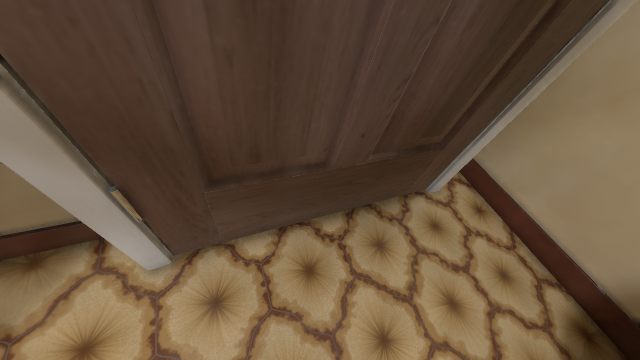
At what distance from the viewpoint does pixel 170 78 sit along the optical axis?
0.249 m

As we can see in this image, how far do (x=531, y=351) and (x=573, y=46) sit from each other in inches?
28.24

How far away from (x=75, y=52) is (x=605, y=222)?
1.094 meters

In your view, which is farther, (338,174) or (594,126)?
(594,126)

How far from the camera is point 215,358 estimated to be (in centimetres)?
45.5

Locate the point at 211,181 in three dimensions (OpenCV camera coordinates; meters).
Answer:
(-0.196, 0.003, 0.409)

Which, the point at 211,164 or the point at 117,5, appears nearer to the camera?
the point at 117,5

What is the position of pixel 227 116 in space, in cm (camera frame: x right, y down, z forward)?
(-12.7, -8.7, 30.9)

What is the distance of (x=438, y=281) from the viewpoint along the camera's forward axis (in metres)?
0.644

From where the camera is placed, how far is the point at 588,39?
445 mm

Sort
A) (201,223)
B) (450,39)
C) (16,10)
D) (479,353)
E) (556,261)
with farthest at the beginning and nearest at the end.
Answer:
(556,261), (479,353), (201,223), (450,39), (16,10)

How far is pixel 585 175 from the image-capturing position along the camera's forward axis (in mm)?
629

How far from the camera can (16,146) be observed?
0.743 feet

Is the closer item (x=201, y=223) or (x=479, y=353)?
(x=201, y=223)

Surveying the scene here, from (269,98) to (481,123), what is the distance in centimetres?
56.9

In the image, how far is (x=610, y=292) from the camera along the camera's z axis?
2.053 feet

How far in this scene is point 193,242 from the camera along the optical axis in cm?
53.2

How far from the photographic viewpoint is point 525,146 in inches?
29.21

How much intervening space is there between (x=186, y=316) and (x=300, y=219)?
336mm

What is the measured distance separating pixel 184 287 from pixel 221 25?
21.24 inches

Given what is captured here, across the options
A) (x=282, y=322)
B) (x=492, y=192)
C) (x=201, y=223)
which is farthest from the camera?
(x=492, y=192)

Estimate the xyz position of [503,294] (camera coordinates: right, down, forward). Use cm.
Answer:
(53.4, 33.3, 65.8)
